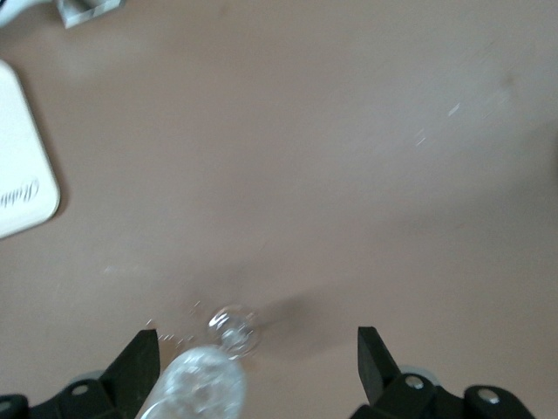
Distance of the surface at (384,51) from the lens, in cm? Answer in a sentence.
The depth is 41.5 cm.
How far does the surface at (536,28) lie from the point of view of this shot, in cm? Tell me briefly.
Somewhere near 40.2 cm.
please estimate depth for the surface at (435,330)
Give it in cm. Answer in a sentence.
It's about 42.8 cm away.
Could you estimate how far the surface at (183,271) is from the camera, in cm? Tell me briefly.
Somewhere near 44.7 cm.
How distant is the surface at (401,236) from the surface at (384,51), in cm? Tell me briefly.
Roughly 23.1 cm in a straight line.
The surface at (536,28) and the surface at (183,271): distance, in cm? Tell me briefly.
Close to 53.1 cm.
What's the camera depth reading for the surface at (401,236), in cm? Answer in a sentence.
I'd say 42.5 cm.
